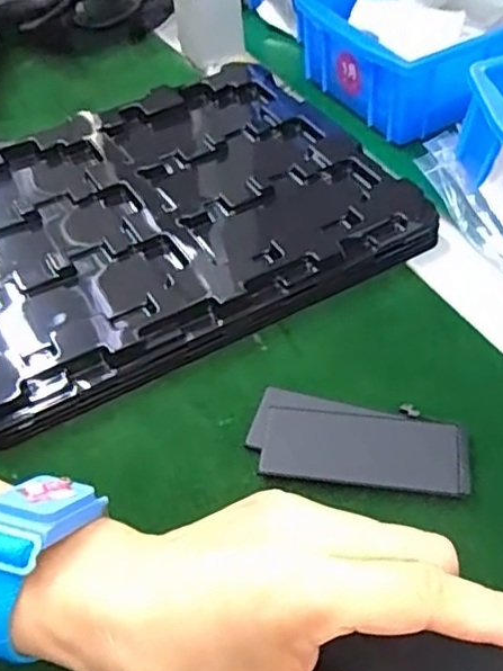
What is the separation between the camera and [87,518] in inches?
9.64

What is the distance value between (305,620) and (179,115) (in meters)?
0.39

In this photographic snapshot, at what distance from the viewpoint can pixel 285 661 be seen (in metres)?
0.20

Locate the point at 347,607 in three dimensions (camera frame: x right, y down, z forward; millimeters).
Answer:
(27, 77, 188)

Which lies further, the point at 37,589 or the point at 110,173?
the point at 110,173

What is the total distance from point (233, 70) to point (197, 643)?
425 mm

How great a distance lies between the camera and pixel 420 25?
52.1 cm

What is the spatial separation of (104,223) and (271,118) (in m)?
0.14

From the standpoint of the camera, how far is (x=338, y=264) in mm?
383

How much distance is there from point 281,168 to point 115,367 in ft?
0.59

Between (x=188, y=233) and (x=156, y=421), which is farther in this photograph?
(x=188, y=233)

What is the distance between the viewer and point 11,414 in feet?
1.06

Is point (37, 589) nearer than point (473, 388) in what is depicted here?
Yes

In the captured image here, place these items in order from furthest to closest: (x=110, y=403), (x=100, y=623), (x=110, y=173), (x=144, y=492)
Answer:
(x=110, y=173), (x=110, y=403), (x=144, y=492), (x=100, y=623)

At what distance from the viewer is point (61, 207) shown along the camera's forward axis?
1.409ft

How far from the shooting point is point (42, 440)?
0.33 metres

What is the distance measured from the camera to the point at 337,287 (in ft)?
1.27

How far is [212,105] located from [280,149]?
0.08 meters

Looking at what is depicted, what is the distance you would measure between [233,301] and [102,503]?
0.14 metres

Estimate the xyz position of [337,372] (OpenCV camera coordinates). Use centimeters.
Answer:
(4.5, 2.0, 35.4)

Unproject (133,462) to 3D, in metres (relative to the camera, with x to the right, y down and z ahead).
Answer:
(-0.056, 0.060, 0.320)

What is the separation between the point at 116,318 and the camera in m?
0.36

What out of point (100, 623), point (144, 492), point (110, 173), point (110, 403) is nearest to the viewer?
point (100, 623)
